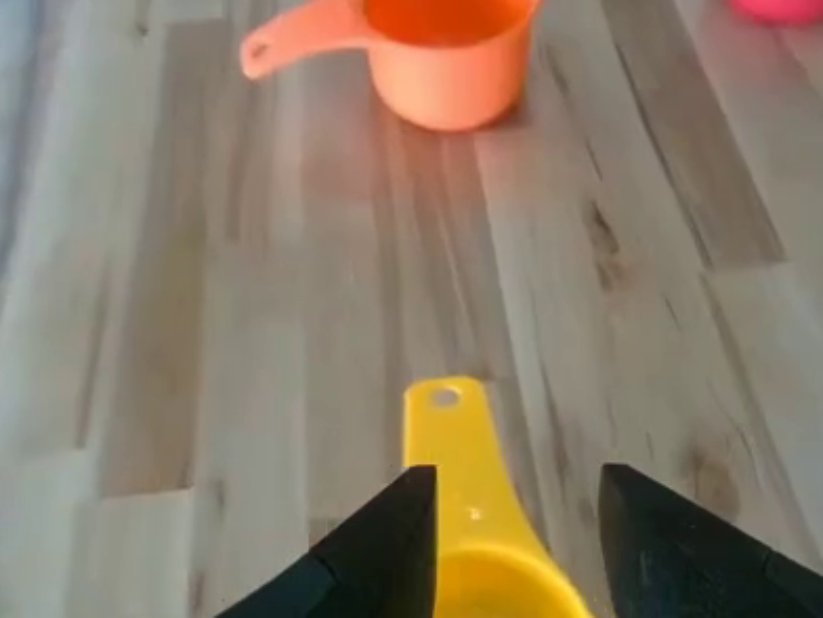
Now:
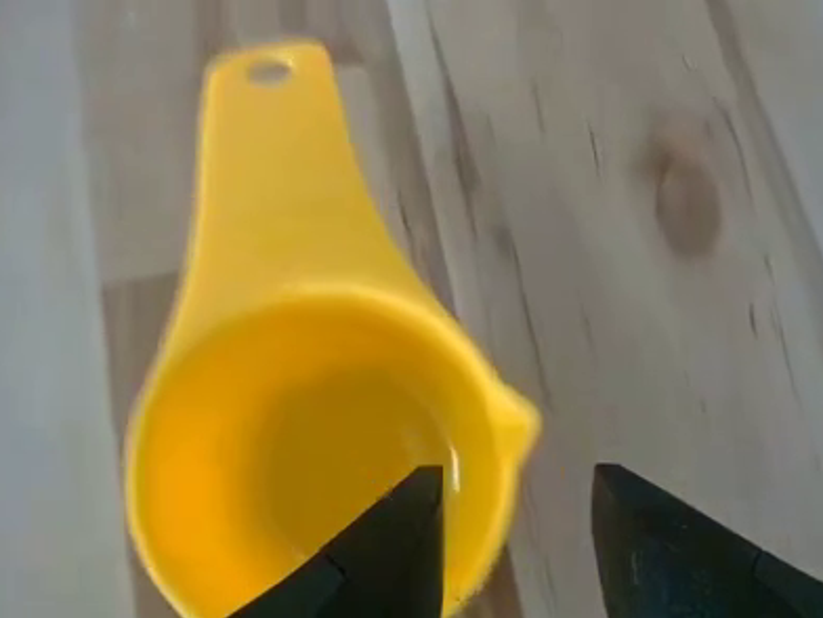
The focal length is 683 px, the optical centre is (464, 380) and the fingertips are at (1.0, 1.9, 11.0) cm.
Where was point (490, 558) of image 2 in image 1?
out of view
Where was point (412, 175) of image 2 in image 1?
[524, 460]
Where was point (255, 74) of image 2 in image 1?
[436, 400]
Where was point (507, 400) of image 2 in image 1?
out of view
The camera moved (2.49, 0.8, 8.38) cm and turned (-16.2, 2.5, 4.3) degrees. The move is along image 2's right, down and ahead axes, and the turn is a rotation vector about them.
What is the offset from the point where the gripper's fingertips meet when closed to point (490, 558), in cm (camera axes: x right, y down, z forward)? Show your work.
Same point in image 1: out of view, so can't triangulate
Estimated depth ≈ 12.1 cm
Right of the camera = (x - centre x) × depth / focal length = (490 - 464) × 12.1 / 683 = 0.5 cm
Down from the camera = (y - centre y) × depth / focal length = (558 - 380) × 12.1 / 683 = 3.2 cm
Offset = (right, down, depth) - fingertips = (0.5, 3.2, 12.1) - (1.0, 1.9, 11.0) = (-0.5, 1.3, 1.1) cm
Between the fingers? maybe
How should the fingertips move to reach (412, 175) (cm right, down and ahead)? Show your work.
Same point in image 1: (524, 460)
Lens distortion: small
Without the rotation = (524, 460) rotated by (16.2, -2.5, -4.3) degrees = (493, 262)
Parallax in y = 262 - 175 = 87 px
Pixels from centre = 262 - 380 = -118 px
Depth = (focal length × move down - pixels from centre × move ahead) / parallax = (683 × 0.8 - (-118) × 8.38) / 87 = (546.4 - (-988.84)) / 87 = 1535.24 / 87 = 17.6 cm
Right of the camera = (x - centre x) × depth / focal length = (412 - 464) × 17.6 / 683 = -1.3 cm
Down from the camera = (y - centre y) × depth / focal length = (175 - 380) × 17.6 / 683 = -5.3 cm
Offset = (right, down, depth) - fingertips = (-1.3, -5.3, 17.6) - (1.0, 1.9, 11.0) = (-2.3, -7.2, 6.6) cm
Between the fingers? no
